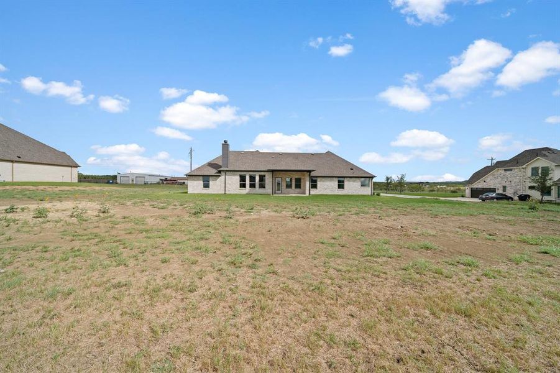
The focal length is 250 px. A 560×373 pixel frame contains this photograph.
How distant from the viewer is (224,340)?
312cm

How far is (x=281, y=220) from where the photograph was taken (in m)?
11.9

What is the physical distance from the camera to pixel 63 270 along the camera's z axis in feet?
17.3

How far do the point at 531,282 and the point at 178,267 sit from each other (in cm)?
730

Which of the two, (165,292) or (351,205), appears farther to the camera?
(351,205)

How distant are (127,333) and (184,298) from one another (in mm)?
1014

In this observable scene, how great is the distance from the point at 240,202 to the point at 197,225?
10.3m

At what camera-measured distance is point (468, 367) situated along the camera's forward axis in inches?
109

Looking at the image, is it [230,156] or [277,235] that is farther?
[230,156]

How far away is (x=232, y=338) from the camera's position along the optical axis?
10.4ft

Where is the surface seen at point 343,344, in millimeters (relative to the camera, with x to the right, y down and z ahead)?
(786, 1953, 3105)

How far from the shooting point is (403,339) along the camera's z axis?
3172 millimetres

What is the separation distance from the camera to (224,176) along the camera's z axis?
3353 cm

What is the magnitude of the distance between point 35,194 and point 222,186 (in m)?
18.1

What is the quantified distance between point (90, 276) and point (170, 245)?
2381 millimetres

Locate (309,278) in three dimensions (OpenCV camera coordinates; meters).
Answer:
(0.60, 1.85, 5.07)

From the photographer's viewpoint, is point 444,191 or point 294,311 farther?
point 444,191

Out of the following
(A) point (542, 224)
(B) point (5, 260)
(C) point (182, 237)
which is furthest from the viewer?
(A) point (542, 224)

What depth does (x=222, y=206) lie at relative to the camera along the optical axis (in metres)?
17.5

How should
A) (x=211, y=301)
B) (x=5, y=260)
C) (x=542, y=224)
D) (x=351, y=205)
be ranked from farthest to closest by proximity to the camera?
1. (x=351, y=205)
2. (x=542, y=224)
3. (x=5, y=260)
4. (x=211, y=301)

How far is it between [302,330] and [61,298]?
157 inches

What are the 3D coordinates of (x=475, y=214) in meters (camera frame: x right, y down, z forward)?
(12.01, 1.74, 15.38)

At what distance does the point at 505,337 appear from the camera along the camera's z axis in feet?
10.6
